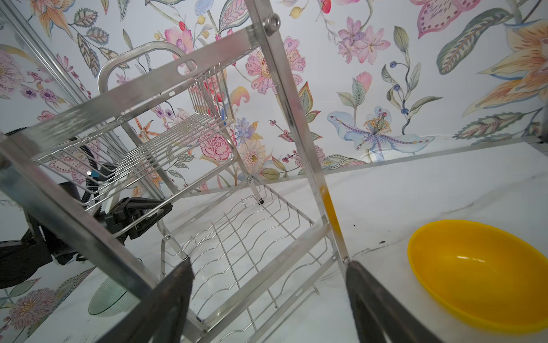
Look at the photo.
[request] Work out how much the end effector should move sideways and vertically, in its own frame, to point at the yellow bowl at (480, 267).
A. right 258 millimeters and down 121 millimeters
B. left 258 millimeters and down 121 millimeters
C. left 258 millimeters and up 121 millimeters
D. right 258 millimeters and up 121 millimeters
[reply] A
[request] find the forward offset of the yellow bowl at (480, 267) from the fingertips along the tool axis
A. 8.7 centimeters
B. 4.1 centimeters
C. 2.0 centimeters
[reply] A
